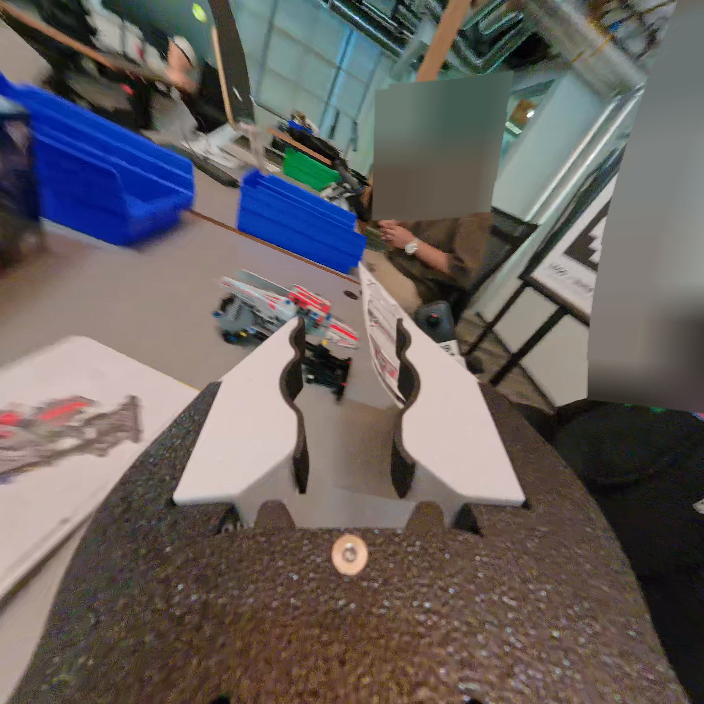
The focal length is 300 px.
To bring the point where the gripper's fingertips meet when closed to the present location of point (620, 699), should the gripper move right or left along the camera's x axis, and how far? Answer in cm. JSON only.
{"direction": "right", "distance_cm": 3.3}

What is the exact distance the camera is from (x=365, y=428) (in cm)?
34.6

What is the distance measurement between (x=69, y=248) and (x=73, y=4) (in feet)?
10.604

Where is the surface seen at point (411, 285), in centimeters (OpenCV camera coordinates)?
(25.2, -27.8, 124.2)

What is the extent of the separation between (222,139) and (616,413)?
1332 mm

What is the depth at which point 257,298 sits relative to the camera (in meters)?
0.320

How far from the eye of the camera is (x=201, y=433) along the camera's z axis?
0.252 feet

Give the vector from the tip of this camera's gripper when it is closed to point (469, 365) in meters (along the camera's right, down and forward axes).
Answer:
(0.113, 0.027, 0.132)

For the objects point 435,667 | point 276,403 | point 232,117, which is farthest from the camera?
point 232,117

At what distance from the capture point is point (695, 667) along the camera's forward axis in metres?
0.161

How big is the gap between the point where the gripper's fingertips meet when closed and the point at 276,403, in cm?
7.6

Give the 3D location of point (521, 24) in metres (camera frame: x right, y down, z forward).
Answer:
(1.788, -3.447, 3.107)

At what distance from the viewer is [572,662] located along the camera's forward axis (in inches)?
1.55

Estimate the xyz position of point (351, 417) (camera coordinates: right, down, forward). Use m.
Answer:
(0.000, 0.078, 0.351)

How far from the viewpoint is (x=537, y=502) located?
62mm

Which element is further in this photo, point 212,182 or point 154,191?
point 212,182

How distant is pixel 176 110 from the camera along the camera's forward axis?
3.236 m

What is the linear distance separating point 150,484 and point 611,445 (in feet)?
1.205

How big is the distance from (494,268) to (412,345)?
1356 mm

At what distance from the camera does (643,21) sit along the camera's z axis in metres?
2.627

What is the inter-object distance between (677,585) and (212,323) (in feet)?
1.514

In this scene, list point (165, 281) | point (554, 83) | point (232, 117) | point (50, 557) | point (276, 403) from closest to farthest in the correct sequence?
point (276, 403) → point (50, 557) → point (165, 281) → point (232, 117) → point (554, 83)

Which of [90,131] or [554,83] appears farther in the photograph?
[554,83]

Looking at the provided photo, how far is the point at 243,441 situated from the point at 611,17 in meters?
4.780

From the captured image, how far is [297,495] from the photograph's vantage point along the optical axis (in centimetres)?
25.0

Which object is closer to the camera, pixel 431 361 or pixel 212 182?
pixel 431 361

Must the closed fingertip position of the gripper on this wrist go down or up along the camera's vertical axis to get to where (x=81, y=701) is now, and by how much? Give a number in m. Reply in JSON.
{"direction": "down", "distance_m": 0.057}
